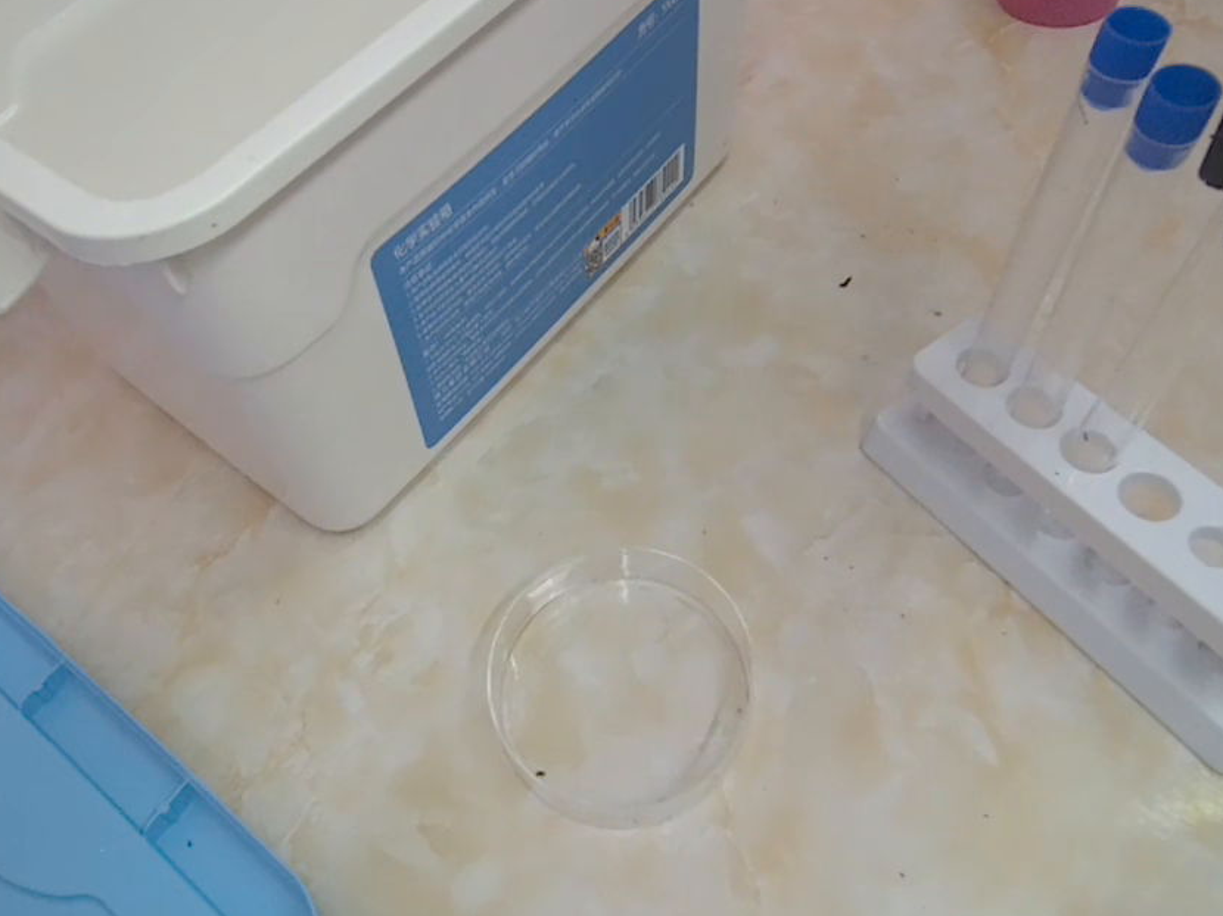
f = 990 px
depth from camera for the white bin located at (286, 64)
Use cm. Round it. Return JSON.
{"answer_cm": 49}
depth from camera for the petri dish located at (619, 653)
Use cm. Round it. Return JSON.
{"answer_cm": 35}
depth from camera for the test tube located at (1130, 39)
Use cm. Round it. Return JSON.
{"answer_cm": 24}
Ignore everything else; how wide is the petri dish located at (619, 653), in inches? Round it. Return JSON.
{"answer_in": 4}
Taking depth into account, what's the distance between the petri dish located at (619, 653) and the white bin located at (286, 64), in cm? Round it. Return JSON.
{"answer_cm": 32}
